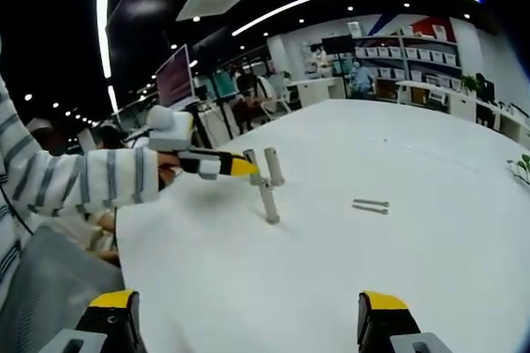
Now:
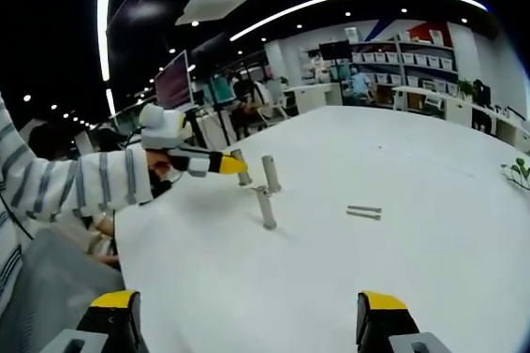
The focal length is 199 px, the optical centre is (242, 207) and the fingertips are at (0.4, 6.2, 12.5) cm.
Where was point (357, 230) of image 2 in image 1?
[362, 224]
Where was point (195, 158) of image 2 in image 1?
[205, 160]
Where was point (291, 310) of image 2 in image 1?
[292, 307]
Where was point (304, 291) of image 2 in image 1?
[306, 287]
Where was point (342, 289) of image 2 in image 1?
[344, 284]
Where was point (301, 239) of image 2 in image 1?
[304, 233]
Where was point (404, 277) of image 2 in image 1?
[410, 273]
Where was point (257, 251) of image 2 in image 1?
[259, 246]
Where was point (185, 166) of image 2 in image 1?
[196, 168]
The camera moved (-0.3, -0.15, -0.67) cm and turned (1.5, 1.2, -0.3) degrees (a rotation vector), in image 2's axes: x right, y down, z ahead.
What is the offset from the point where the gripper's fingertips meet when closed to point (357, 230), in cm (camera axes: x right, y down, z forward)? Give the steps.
In image 1: (362, 224)
Lens distortion: too large to triangulate
Estimated depth ~ 22.6 cm
Right of the camera ~ 14.9 cm
Down from the camera ~ 2.9 cm
Offset = (right, down, depth) - fingertips = (14.9, 2.9, 22.6) - (0.4, 6.2, 12.5) = (14.5, -3.3, 10.1) cm
Between the fingers? no
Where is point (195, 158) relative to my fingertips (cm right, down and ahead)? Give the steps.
In image 1: (205, 160)
Lens distortion: small
With the camera's turn undone = (205, 160) rotated by (-1.5, -1.2, 0.3) degrees = (201, 165)
Shift in y = 165 - 158 = 7 px, too small to triangulate
Estimated depth ~ 29.3 cm
Right of the camera ~ -7.2 cm
Down from the camera ~ -7.5 cm
Offset = (right, down, depth) - fingertips = (-7.2, -7.5, 29.3) - (0.4, 6.2, 12.5) = (-7.6, -13.7, 16.8) cm
Between the fingers? no
